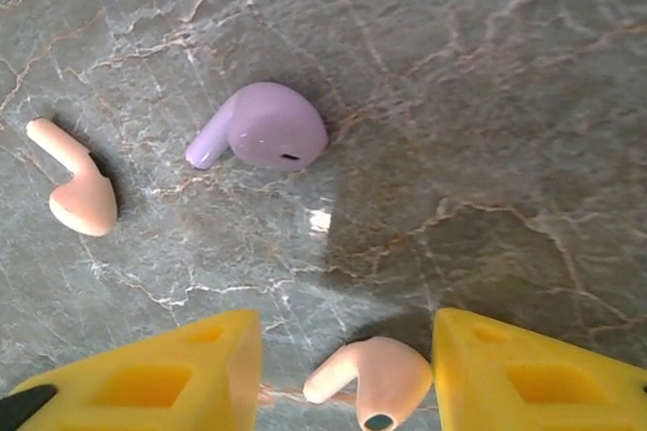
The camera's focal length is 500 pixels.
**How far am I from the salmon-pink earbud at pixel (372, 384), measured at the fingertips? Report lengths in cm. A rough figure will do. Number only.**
1

